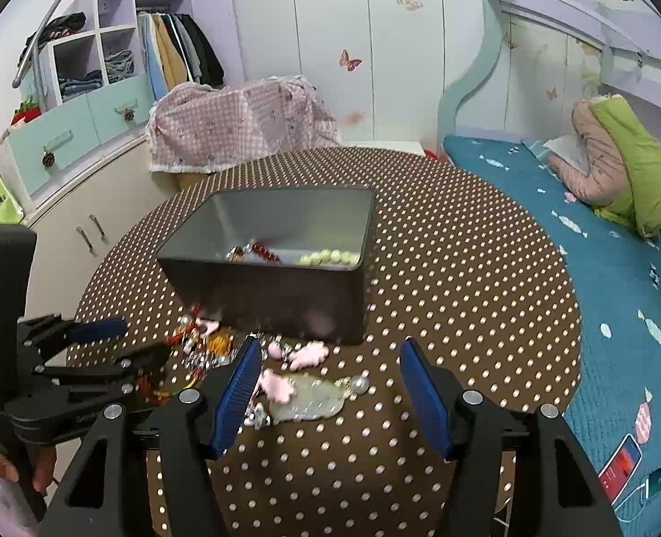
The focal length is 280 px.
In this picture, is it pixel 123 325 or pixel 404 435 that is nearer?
pixel 404 435

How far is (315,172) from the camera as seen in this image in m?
0.402

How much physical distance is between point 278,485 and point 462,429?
10.8 centimetres

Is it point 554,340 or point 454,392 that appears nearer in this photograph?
point 454,392

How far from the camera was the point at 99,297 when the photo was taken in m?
0.240

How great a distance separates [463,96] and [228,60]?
1.321 m

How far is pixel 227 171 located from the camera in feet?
1.502

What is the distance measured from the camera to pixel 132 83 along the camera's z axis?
75.9 centimetres

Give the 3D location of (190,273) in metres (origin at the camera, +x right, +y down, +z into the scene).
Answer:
(-0.090, 0.003, 0.164)

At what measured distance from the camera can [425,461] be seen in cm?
11.5

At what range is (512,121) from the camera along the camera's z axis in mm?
1200

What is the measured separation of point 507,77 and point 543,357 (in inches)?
64.92

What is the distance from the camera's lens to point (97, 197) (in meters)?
0.686

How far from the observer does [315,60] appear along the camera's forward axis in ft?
3.981

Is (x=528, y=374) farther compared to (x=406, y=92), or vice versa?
(x=406, y=92)

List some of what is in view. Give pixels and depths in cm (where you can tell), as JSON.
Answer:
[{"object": "phone", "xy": [622, 466]}, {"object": "box", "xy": [276, 258]}, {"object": "teal bed", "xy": [602, 294]}, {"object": "pale translucent pendant", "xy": [308, 401], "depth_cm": 14.2}]

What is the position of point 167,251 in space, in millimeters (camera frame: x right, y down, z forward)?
(-118, -12, 177)

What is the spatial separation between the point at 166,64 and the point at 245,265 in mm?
1338
